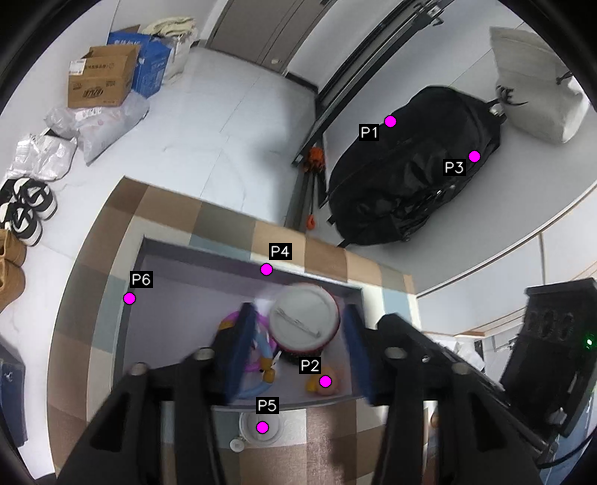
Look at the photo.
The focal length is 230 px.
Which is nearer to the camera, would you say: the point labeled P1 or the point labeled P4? The point labeled P4
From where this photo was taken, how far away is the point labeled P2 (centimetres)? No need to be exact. 19cm
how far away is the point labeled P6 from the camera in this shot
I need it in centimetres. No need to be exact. 11cm
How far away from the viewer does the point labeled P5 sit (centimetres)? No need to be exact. 15cm
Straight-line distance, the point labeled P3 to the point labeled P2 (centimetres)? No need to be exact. 42cm
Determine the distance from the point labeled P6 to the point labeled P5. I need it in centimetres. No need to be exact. 14cm
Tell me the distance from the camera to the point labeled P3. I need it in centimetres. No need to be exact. 29cm
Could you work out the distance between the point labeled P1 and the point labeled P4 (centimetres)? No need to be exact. 48cm
